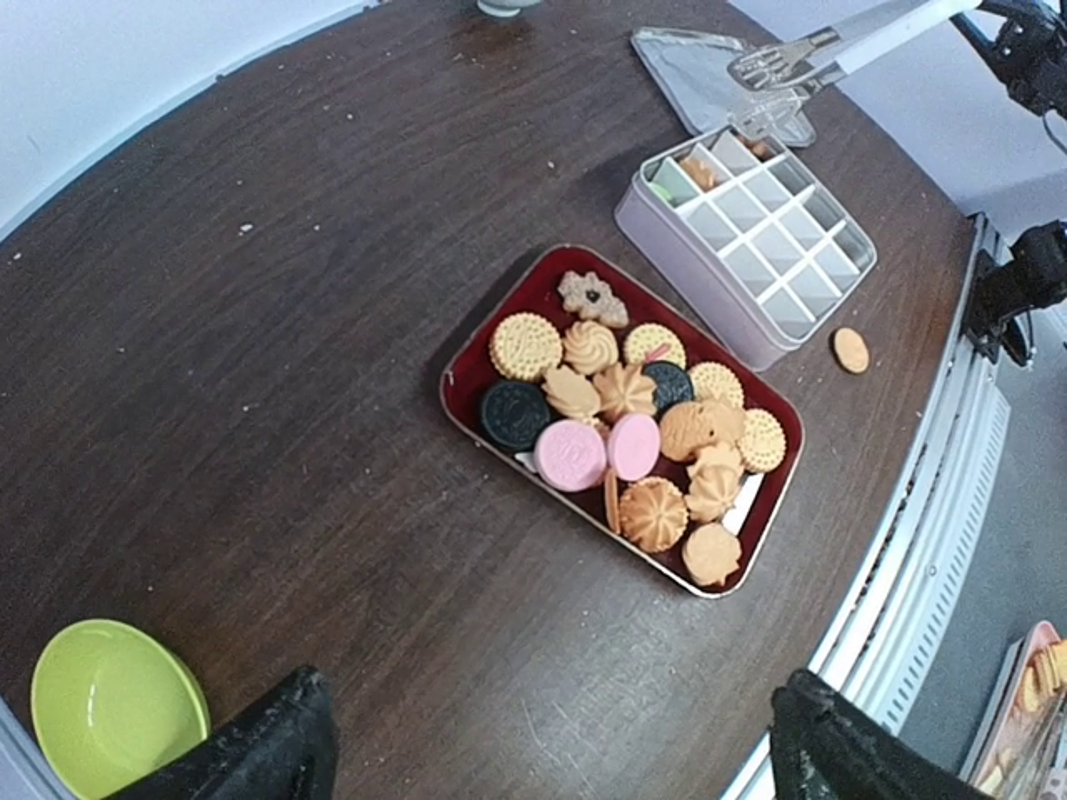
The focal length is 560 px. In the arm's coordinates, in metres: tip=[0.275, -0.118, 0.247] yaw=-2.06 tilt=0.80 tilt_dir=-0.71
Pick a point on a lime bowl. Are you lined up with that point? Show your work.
Lime bowl: at (117, 704)
Where the gripper would land if lowered straight down: (463, 641)
Error right in the image ≈ -0.212 m
Error up in the image ≈ -0.062 m
Image right, in the arm's axes = (cos(yaw), sin(yaw)) = (cos(-2.06), sin(-2.06)) = (-0.470, -0.883)
Image up, in the arm's axes = (-sin(yaw), cos(yaw)) = (0.883, -0.470)
Move = error right · image right + error up · image up = -0.212 · (-0.470, -0.883) + (-0.062) · (0.883, -0.470) = (0.045, 0.216) m
Target = tip + move = (0.275, -0.118) + (0.045, 0.216) = (0.320, 0.098) m
Length of the move = √(0.045² + 0.216²) = 0.221 m
Lined up (within 0.02 m)? 0.221 ≥ 0.02, so no
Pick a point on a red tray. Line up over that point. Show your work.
Red tray: at (469, 375)
Where the gripper would land if lowered straight down: (463, 641)
Error right in the image ≈ -0.005 m
Error up in the image ≈ 0.166 m
Image right, in the arm's axes = (cos(yaw), sin(yaw)) = (cos(-2.06), sin(-2.06)) = (-0.470, -0.883)
Image up, in the arm's axes = (-sin(yaw), cos(yaw)) = (0.883, -0.470)
Move = error right · image right + error up · image up = -0.005 · (-0.470, -0.883) + 0.166 · (0.883, -0.470) = (0.149, -0.074) m
Target = tip + move = (0.275, -0.118) + (0.149, -0.074) = (0.424, -0.192) m
Length of the move = √(0.149² + (-0.074)²) = 0.166 m
Already lined up (within 0.02 m)? 0.166 ≥ 0.02, so no
